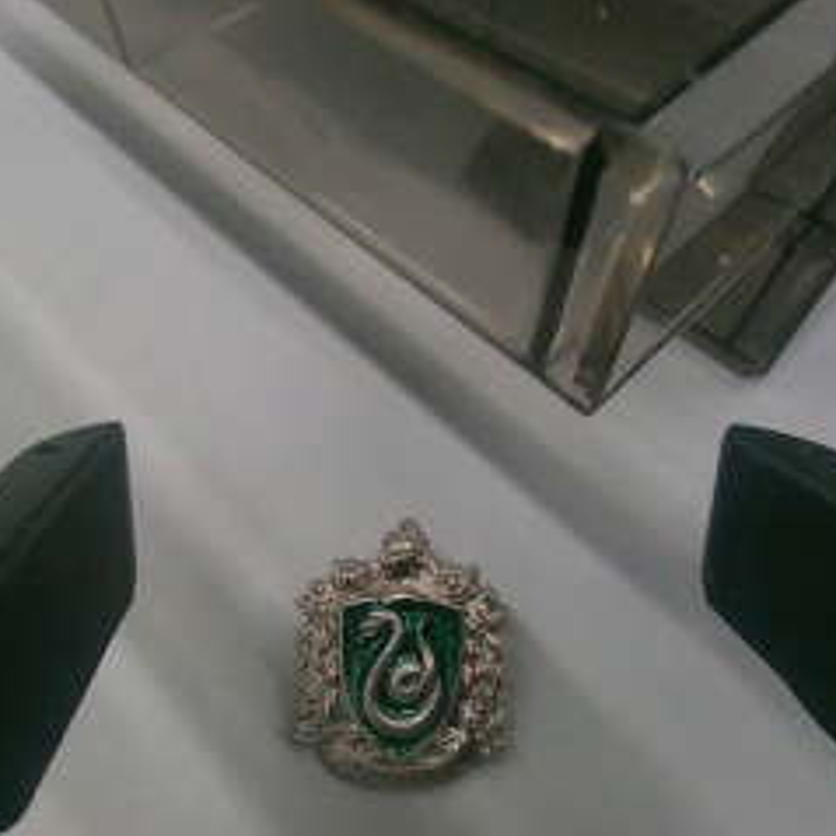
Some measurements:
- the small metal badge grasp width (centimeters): 3.1
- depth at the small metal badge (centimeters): 11.4
